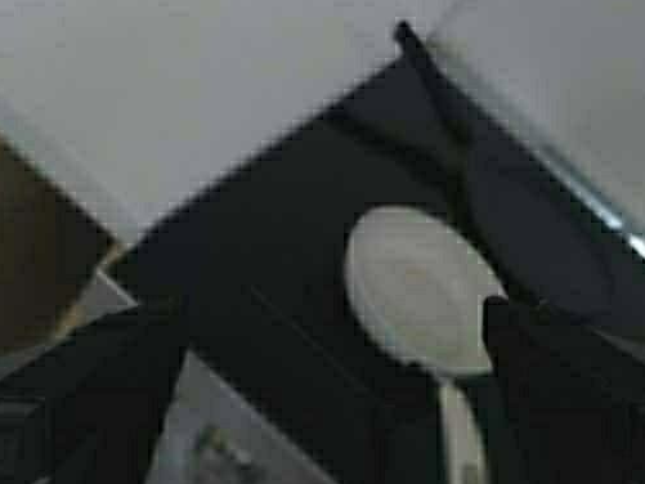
[INFO] est. distance the spot at (469,476) to the spot at (449,435) (mm): 33
[INFO] the spot at (193,352) camera depth (mm): 531
[INFO] Euclidean the spot at (443,373)–the spot at (193,352) (mm): 198
[INFO] depth to the spot at (303,321) (mm): 594
[INFO] distance between the spot at (448,438) and the spot at (467,466) (mm): 25
[INFO] camera-to-spot at (467,466) distance (mm): 558
[INFO] lens-to-spot at (449,435) distance (mm): 575
